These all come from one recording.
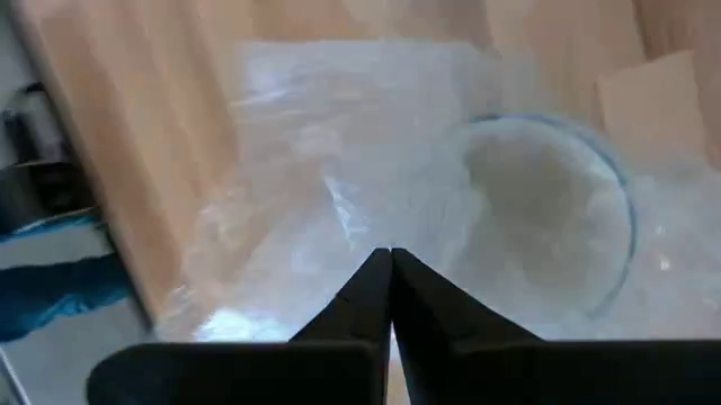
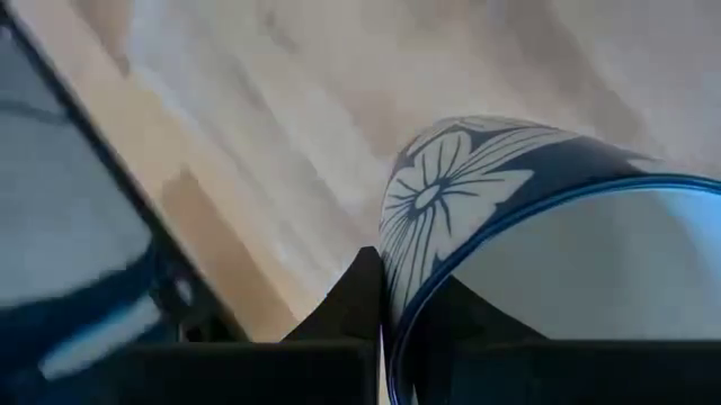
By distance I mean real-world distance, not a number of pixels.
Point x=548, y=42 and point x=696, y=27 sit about 0.072m from each other.
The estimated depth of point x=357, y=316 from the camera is 0.065m.
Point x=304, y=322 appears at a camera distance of 0.063m.
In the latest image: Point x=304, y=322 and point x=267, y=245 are 0.229m apart.
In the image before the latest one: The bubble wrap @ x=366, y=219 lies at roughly 0.246m from the camera.
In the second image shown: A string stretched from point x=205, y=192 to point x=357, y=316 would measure 0.260m.
